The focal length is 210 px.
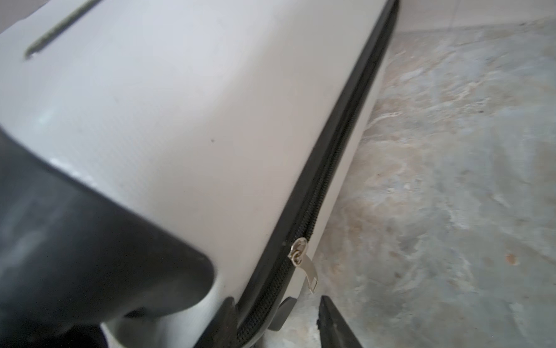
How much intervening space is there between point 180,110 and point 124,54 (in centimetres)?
2.4

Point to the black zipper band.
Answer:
(340, 142)

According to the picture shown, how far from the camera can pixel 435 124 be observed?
0.266 meters

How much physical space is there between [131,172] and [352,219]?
0.218 meters

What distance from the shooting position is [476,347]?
156 millimetres

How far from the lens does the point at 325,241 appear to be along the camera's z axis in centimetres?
22.8

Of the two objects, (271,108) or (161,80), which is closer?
(161,80)

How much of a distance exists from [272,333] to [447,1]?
0.493m

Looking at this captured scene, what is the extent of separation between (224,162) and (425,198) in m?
0.228

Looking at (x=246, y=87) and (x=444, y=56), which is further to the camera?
(x=444, y=56)

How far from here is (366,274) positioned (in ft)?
0.660

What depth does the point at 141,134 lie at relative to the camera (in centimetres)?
6.5

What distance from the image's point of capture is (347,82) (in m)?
0.139

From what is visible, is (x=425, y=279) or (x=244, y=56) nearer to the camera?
(x=244, y=56)

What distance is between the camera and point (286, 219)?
0.341ft

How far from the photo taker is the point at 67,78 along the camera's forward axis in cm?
6.3

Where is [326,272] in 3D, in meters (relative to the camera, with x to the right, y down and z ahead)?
(0.050, 0.095, 0.212)

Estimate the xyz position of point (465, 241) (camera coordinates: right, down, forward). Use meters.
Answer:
(0.172, 0.058, 0.194)
